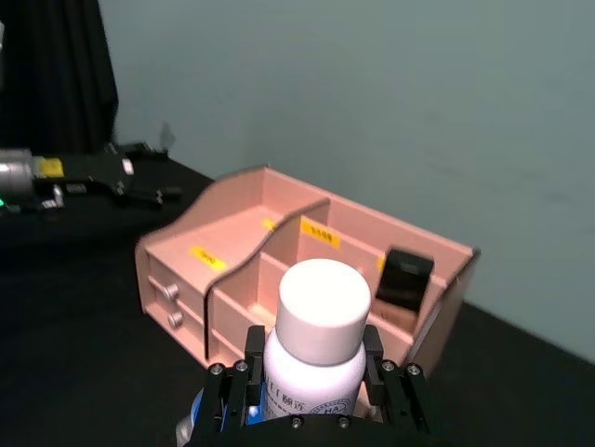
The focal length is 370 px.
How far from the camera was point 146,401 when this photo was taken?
1.033ft

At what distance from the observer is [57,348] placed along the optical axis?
35.4cm

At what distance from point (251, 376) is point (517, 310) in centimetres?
44.9

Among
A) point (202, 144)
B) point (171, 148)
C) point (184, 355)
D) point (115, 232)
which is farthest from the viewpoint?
point (171, 148)

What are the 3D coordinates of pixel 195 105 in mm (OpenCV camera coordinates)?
(-209, -247, 766)

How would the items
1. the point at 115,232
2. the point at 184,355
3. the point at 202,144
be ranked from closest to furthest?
the point at 184,355 < the point at 115,232 < the point at 202,144

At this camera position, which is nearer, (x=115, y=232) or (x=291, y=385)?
(x=291, y=385)

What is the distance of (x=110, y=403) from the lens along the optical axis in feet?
1.02

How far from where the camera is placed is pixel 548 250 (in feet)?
1.39

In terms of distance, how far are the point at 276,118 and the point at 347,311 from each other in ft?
1.81

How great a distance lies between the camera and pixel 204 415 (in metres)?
0.12

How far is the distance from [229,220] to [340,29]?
30.9 cm

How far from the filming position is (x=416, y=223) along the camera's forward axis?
52.1 cm

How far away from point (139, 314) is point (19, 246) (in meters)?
0.23

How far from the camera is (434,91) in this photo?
45.3cm

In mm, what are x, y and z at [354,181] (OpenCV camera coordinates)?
(92, -66, 568)

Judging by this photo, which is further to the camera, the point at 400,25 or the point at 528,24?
the point at 400,25

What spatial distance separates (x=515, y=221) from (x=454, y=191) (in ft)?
0.26

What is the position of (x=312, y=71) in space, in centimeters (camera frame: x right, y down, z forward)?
(2.7, -23.3, 55.8)

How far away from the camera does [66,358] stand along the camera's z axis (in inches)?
13.60

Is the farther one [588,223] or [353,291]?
[588,223]

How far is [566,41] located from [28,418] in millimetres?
594

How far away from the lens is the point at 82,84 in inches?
35.50
